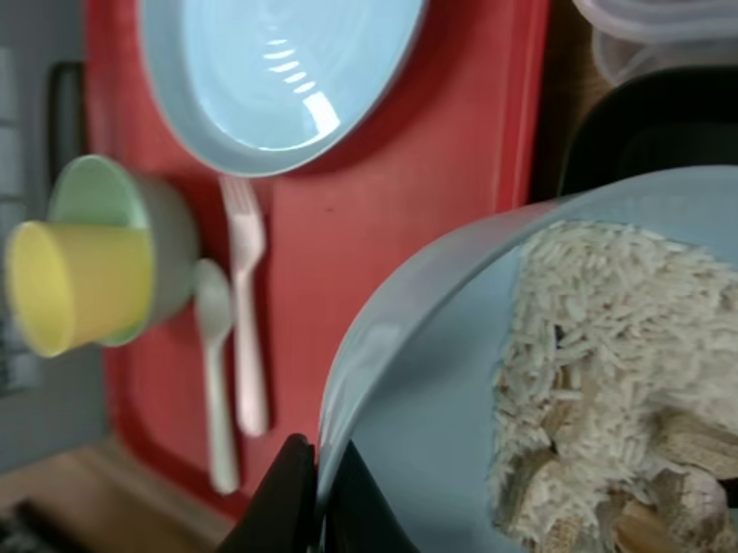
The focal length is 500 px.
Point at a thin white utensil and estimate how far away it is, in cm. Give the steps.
Pixel: (211, 304)
Endpoints: (208, 259), (230, 492)
Size in the image = √((230 - 208)² + (492 - 259)²) = 234 px
Actual size ≈ 15.3 cm
Depth = focal length · actual size / size in the image = 500 · 15.3 / 234 = 32.7 cm
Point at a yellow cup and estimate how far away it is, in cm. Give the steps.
Pixel: (79, 263)
Endpoints: (80, 225), (80, 344)
Size in the image = 344 - 225 = 119 px
Actual size ≈ 6.7 cm
Depth = focal length · actual size / size in the image = 500 · 6.7 / 119 = 28.2 cm
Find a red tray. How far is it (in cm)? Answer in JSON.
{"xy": [423, 171], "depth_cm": 22.3}
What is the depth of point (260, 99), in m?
0.27
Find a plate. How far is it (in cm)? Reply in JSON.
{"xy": [272, 69], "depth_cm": 26.3}
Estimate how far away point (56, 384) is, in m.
0.40
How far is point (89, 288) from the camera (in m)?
0.26
